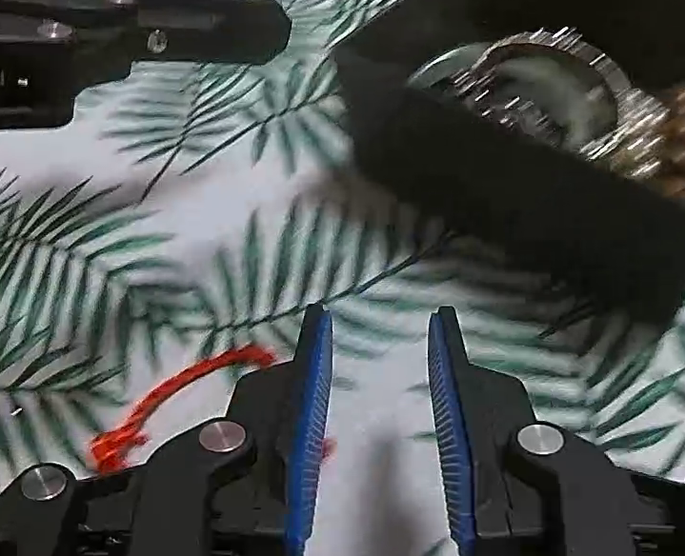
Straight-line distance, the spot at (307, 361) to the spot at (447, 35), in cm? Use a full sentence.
Measured point to point, the spot at (307, 361) and the spot at (447, 35) are 16.1 cm apart.
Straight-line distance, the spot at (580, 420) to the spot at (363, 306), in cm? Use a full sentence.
Measured point to point, the spot at (580, 420) and the spot at (363, 306) are 7.5 cm apart.
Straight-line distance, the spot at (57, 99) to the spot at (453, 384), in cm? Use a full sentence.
Measured point to point, the spot at (57, 99) and the spot at (453, 384) are 8.6 cm apart.
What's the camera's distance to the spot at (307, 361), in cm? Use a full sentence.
Relative to the camera, the spot at (307, 361) sits at a depth of 10.6 cm.
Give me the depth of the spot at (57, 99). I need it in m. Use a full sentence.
The distance from the camera to the spot at (57, 99) is 0.093 m.
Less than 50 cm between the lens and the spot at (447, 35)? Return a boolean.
True
